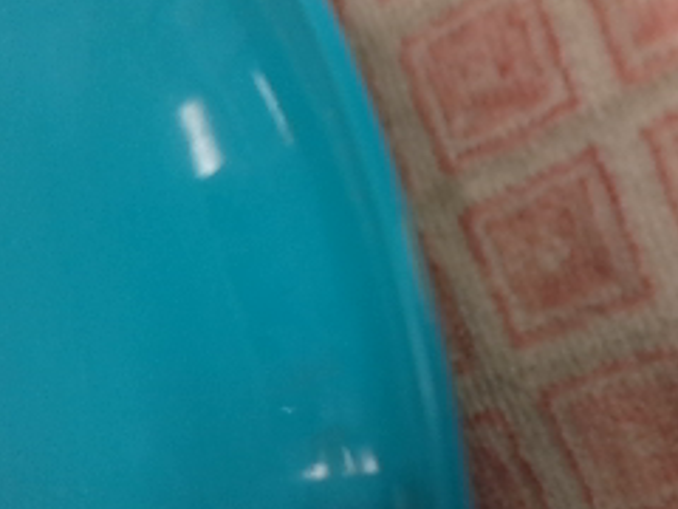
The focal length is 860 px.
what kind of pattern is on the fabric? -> rows of outlined squares
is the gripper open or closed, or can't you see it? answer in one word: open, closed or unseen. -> unseen
Need depth of the plate at [142, 247] from the camera. (Unit: centimetres) Reply in plain English. -> The plate at [142, 247] lies at roughly 11.5 centimetres from the camera.
In three-dimensional space, how far apart are the plate at [142, 247] and the surface at [478, 267]? (Unit: centimetres) Reply in plain English. -> The distance separating the plate at [142, 247] and the surface at [478, 267] is roughly 4.4 centimetres.
Tell me the distance from the viewpoint to the cloth at [622, 219]. (Unit: centimetres) Reply in plain English. -> From the viewpoint of this photo, the cloth at [622, 219] is 9.5 centimetres away.
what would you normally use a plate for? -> it's normally used for holding or serving food.
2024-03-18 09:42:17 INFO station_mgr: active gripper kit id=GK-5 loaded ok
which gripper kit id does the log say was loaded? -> GK-5
I'd like to know the distance between the surface at [605, 4] and the cloth at [622, 219]. (Unit: centimetres) Reply in plain English. -> The Euclidean distance from the surface at [605, 4] to the cloth at [622, 219] measures 2.3 centimetres.
